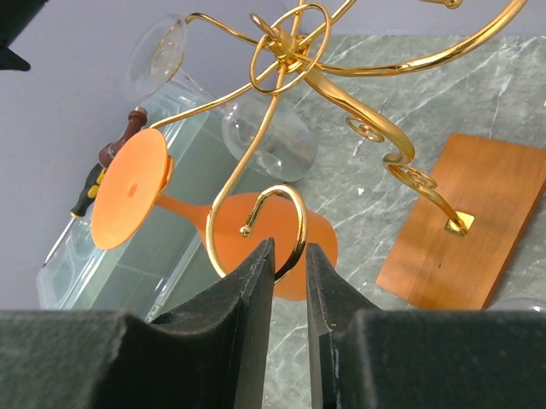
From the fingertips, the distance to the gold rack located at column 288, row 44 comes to 11.9 centimeters.
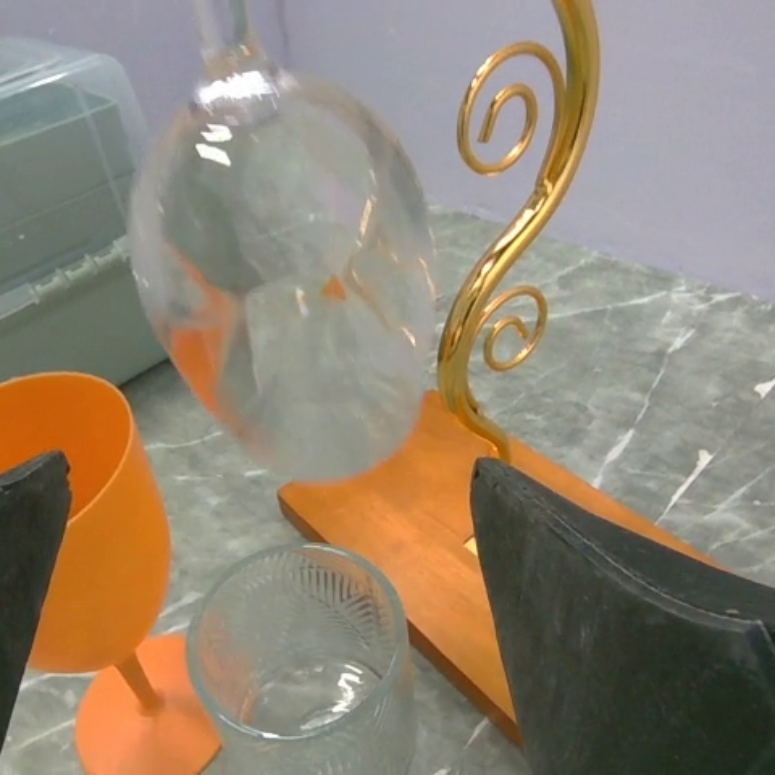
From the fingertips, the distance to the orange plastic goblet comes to 21.9 centimeters.
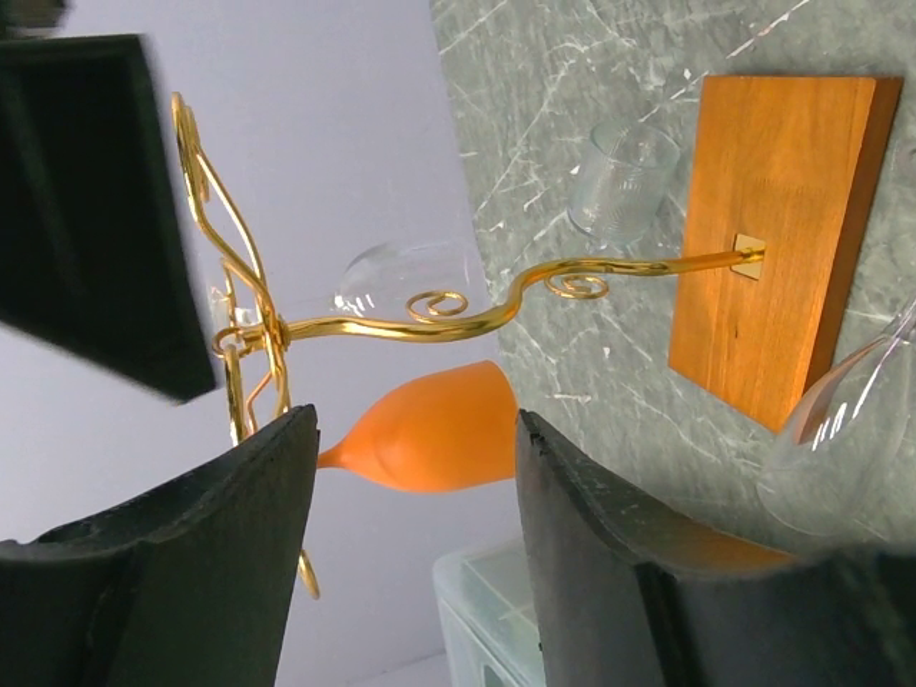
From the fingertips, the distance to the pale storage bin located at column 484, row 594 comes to 35.1 centimeters.
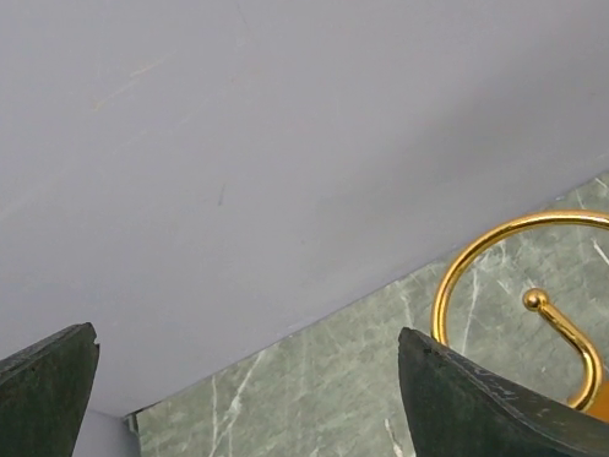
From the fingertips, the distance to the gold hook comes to 36.7 centimeters.
